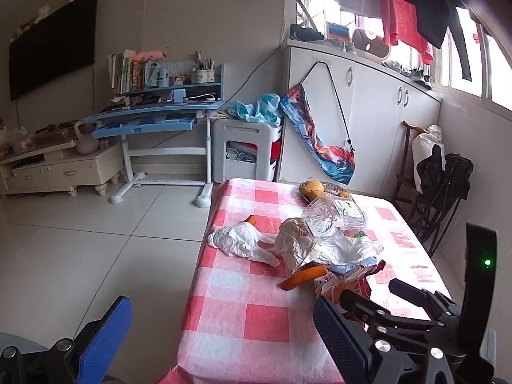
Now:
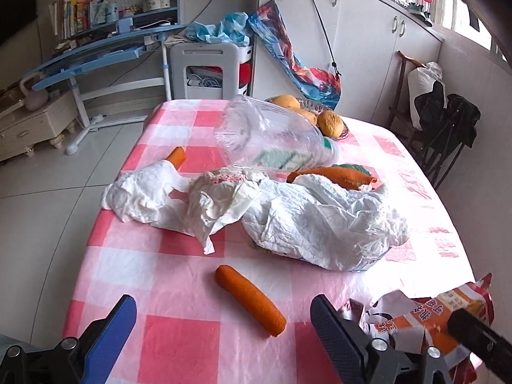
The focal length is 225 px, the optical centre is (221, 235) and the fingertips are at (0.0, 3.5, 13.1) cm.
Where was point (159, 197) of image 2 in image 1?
[252, 243]
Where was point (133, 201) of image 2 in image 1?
[237, 244]
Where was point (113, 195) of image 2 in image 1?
[220, 239]
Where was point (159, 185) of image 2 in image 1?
[251, 237]
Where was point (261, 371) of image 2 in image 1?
[311, 332]
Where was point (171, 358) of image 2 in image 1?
[262, 325]
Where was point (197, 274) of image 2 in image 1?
[272, 285]
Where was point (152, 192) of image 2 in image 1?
[248, 240]
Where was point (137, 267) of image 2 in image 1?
[238, 280]
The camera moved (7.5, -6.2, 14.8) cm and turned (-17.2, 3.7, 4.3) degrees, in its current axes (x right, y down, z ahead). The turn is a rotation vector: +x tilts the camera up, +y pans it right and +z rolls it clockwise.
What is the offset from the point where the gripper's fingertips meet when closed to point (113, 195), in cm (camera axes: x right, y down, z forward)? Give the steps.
Same point in image 1: (220, 239)
Lens distortion: too large to triangulate
Estimated depth ~ 21.5 cm
Right of the camera ~ -11.3 cm
Down from the camera ~ -4.2 cm
Offset = (right, down, depth) - fingertips = (-11.3, -4.2, 21.5) - (0.0, 3.5, 13.1) = (-11.3, -7.7, 8.4) cm
Between the fingers? no
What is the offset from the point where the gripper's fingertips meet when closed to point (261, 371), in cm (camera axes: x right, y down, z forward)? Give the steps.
Same point in image 1: (311, 332)
Lens distortion: noticeable, but triangulation still works here
Corrected for the turn = (311, 332) rotated by (17.2, -3.7, -4.3) degrees = (293, 252)
Shift in y = 252 - 371 = -119 px
Pixels from centre = 252 - 235 = 17 px
Depth = (focal length * move down - pixels from centre * move ahead) / shift = (225 * (-6.2) - 17 * 14.8) / (-119) = (-1395 - 251.6) / (-119) = -1646.6 / (-119) = 13.8 cm
Right of the camera ~ 2.8 cm
Down from the camera ~ 9.7 cm
Offset = (right, down, depth) - fingertips = (2.8, 9.7, 13.8) - (0.0, 3.5, 13.1) = (2.8, 6.2, 0.7) cm
Between the fingers? no
